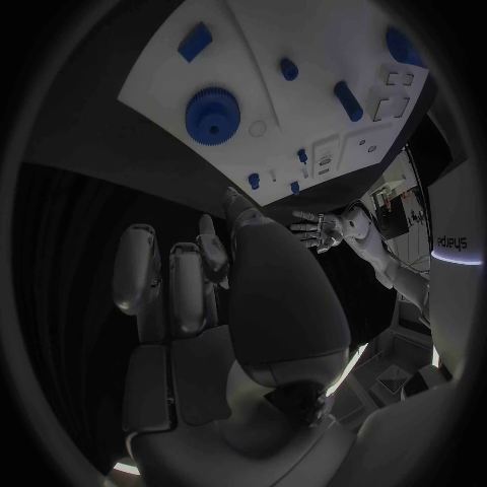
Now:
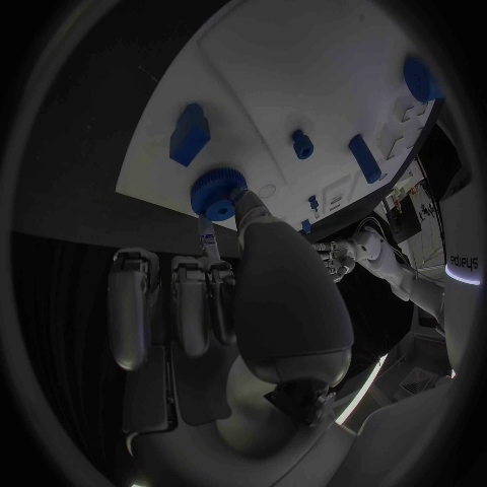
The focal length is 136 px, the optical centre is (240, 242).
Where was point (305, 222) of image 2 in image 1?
[294, 184]
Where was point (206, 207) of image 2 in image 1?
[200, 120]
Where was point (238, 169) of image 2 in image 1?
[232, 94]
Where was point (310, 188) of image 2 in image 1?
[300, 137]
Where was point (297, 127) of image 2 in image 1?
[285, 54]
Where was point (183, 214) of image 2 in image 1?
[176, 140]
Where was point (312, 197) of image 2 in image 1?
[302, 150]
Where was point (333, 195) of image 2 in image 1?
[322, 153]
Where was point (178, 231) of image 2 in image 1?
[167, 163]
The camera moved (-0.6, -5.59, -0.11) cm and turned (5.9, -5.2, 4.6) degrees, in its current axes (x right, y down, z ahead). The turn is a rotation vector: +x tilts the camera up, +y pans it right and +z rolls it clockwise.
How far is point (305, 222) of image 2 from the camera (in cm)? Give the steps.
Same point in image 1: (294, 184)
Lens distortion: too large to triangulate
Depth by eye: about 30.3 cm
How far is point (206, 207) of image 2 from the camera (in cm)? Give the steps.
Same point in image 1: (200, 120)
Lens distortion: too large to triangulate
Depth by eye: about 12.6 cm
